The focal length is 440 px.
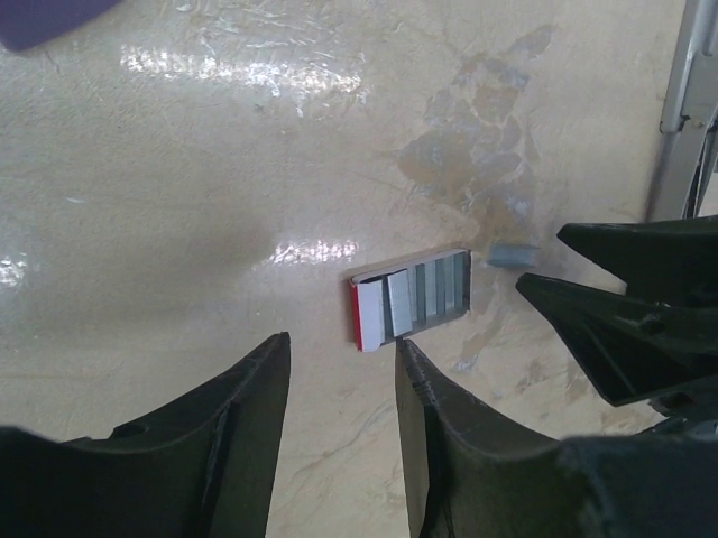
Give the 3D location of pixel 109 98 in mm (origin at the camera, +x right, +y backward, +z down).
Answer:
(-87, -147, -59)

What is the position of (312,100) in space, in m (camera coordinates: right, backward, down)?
(-0.022, -0.181, -0.072)

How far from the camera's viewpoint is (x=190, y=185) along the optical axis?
168 millimetres

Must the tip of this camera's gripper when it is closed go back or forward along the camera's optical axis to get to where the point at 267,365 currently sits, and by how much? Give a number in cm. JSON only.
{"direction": "back", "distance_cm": 3.7}

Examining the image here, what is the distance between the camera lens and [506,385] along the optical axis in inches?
12.09

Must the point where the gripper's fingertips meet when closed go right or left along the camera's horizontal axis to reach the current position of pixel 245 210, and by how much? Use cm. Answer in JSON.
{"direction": "left", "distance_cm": 4.2}

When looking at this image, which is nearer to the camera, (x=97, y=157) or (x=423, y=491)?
(x=423, y=491)

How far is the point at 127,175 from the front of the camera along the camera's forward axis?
0.513 ft

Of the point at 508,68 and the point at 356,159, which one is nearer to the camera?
the point at 356,159

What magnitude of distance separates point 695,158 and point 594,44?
0.380 ft

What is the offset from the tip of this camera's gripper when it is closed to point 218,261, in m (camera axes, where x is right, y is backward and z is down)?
(-0.053, -0.034, -0.029)

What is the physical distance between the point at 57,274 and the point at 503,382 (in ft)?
0.871

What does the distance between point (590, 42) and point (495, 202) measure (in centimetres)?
10.7

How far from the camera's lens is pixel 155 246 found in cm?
16.8

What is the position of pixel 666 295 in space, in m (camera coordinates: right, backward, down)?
(0.164, -0.236, 0.012)

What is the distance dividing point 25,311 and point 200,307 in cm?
6.0

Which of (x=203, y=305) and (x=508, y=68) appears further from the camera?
(x=508, y=68)

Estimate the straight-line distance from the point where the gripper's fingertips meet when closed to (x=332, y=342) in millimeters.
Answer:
76

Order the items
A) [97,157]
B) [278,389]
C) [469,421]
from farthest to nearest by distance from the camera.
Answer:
[97,157], [278,389], [469,421]

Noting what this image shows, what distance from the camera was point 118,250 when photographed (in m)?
0.162

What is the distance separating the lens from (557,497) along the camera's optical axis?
0.035 meters

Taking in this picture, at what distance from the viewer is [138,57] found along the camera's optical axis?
14.7cm

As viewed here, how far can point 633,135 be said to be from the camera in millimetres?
292

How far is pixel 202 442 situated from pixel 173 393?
0.140m

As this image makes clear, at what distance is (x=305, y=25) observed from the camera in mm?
170

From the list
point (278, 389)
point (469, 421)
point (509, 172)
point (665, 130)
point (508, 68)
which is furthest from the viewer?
point (665, 130)
